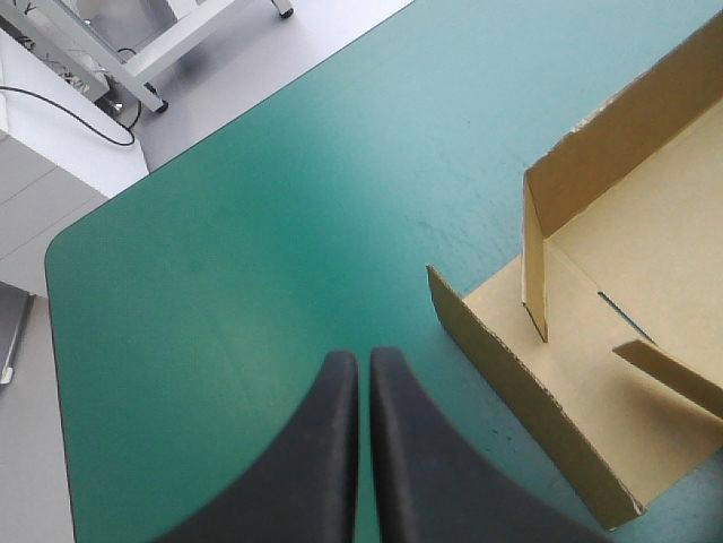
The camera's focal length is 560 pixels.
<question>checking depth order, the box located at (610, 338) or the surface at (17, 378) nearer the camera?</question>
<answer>The box located at (610, 338).</answer>
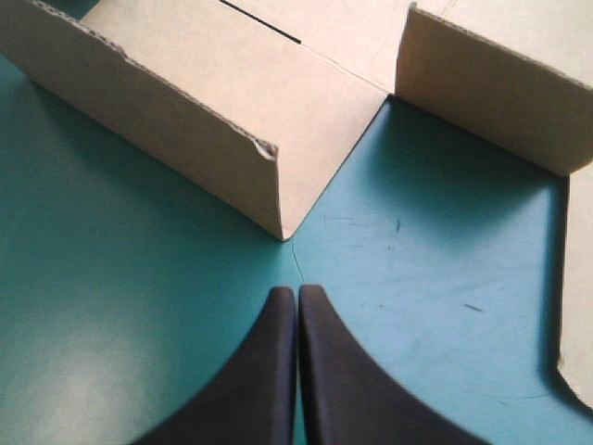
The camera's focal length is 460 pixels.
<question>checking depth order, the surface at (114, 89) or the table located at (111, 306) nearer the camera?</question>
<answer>The surface at (114, 89).</answer>
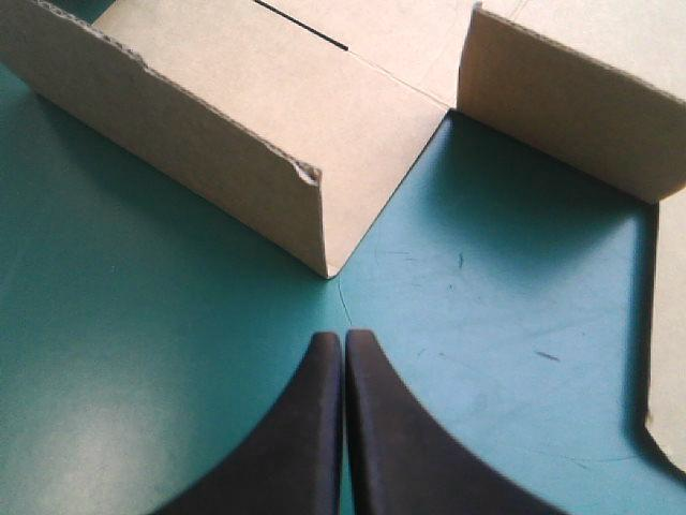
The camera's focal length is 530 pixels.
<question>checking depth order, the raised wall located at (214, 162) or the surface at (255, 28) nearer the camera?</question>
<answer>The raised wall located at (214, 162).</answer>
